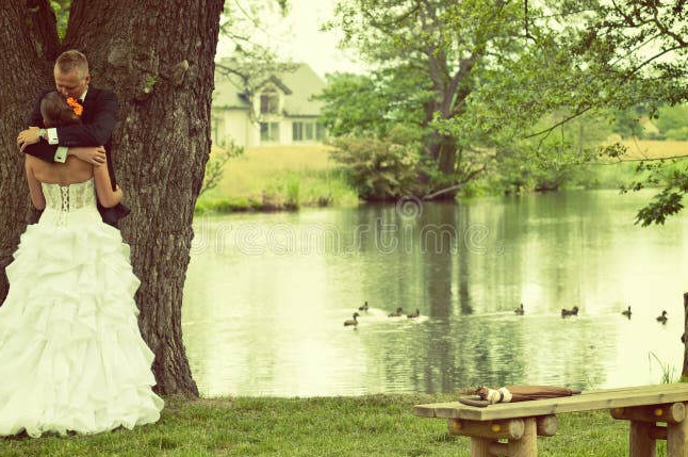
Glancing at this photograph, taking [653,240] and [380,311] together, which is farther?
[653,240]

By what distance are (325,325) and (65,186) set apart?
738 inches

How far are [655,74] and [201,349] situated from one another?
8.88 meters

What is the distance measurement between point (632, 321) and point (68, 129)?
67.0ft

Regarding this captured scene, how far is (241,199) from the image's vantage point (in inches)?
3102

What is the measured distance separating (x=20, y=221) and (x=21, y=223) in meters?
0.02

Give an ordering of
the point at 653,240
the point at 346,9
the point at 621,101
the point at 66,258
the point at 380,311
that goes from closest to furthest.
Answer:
the point at 66,258 < the point at 621,101 < the point at 346,9 < the point at 380,311 < the point at 653,240

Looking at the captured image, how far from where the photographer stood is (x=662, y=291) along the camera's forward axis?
124 feet

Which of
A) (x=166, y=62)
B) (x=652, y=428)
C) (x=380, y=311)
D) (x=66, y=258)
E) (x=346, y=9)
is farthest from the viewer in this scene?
(x=380, y=311)

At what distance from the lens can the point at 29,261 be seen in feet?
43.0

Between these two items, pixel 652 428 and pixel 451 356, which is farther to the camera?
pixel 451 356

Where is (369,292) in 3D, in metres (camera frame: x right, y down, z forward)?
(0.52, 1.33, 38.37)

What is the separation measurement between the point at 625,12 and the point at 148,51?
8771mm

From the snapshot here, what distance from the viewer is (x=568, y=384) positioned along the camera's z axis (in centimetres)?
2296

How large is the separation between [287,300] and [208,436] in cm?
2360

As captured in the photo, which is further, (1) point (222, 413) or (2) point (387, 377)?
(2) point (387, 377)

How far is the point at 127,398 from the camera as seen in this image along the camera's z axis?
42.8 ft

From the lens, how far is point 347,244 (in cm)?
5460

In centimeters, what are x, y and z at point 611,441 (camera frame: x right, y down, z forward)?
(191, 152, 1317)

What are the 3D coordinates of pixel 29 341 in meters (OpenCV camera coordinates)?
(-2.19, 0.79, 12.82)

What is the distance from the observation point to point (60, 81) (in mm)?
12988

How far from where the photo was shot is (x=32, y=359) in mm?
12748

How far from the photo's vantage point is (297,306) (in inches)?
1400
